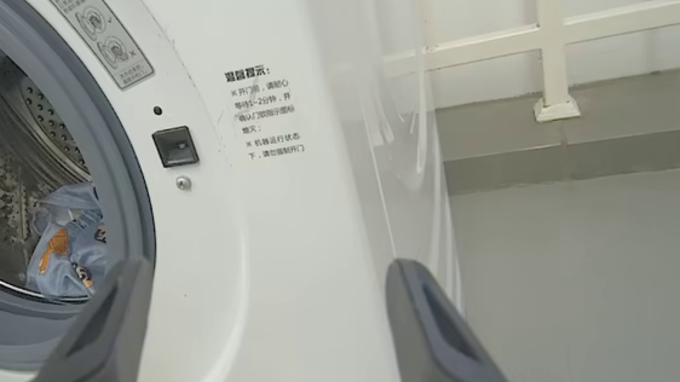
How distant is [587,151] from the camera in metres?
1.030

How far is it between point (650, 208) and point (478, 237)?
0.249m

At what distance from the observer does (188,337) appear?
14.49 inches

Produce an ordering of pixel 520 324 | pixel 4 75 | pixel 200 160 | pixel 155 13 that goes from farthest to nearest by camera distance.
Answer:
pixel 520 324 > pixel 4 75 > pixel 200 160 > pixel 155 13

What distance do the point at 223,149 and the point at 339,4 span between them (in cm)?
8.9

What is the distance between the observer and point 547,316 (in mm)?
780

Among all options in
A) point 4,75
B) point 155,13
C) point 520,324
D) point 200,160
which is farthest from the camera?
point 520,324

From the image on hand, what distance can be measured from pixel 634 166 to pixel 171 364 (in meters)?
0.895

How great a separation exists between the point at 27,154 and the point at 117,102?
412mm

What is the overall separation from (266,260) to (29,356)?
9.22 inches

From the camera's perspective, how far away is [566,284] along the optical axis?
0.830 m

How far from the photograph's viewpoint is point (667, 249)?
85.8 cm

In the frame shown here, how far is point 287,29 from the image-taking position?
0.800 feet

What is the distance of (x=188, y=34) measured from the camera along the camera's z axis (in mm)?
250

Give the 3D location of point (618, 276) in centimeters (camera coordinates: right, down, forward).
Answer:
(35.4, 11.0, 82.5)

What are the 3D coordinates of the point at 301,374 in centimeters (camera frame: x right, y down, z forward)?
(-2.3, 10.5, 34.1)

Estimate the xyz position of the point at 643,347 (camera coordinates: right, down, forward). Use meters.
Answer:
(0.328, 0.172, 0.706)

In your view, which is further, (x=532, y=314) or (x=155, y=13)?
(x=532, y=314)

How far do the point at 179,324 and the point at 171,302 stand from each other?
1.8 cm

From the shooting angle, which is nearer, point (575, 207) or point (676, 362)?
point (676, 362)

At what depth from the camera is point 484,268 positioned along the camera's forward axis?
0.893m

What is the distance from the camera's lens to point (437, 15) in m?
1.009

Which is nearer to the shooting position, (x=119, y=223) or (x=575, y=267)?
(x=119, y=223)
